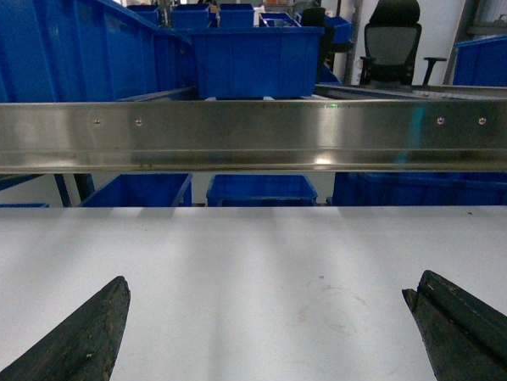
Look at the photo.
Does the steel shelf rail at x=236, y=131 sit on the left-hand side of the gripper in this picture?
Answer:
yes
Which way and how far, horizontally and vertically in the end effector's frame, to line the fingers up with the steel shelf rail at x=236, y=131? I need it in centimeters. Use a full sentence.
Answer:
In the end effector's frame, pointing the fingers straight at the steel shelf rail at x=236, y=131 calls for a shift of 1.7 cm to the left and 7.6 cm down.
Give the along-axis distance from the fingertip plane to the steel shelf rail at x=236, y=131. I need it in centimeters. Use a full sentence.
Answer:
In the gripper's forward direction, the gap from the tips to the steel shelf rail at x=236, y=131 measures 39.0 cm.
